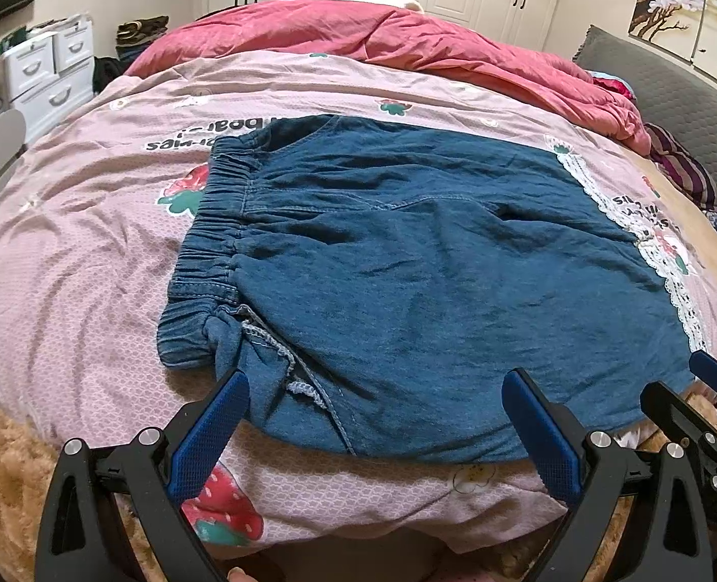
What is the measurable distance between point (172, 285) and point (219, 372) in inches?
2.31

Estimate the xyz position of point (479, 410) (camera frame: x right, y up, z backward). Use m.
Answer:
(0.059, -0.059, -0.138)

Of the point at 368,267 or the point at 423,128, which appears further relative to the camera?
the point at 423,128

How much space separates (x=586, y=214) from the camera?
0.871 ft

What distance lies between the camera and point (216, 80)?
38.9 cm

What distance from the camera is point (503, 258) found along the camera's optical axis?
0.204 metres

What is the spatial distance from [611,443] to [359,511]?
0.119 m

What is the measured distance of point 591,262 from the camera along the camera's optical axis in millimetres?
221

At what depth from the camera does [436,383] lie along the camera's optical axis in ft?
0.470

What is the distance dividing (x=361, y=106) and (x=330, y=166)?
200 millimetres

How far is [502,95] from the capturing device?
68.8cm

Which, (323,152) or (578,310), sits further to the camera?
(323,152)

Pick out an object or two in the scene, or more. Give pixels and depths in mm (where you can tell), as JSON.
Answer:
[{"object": "pants", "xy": [424, 278], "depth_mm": 181}, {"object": "quilt", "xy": [70, 247]}]

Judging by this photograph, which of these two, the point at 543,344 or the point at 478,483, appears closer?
the point at 478,483

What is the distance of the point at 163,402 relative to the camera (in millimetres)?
132

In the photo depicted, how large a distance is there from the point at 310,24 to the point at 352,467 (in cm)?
88.8

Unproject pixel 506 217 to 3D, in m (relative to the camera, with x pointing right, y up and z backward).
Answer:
(0.122, 0.061, -0.233)

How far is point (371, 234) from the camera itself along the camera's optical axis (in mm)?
201
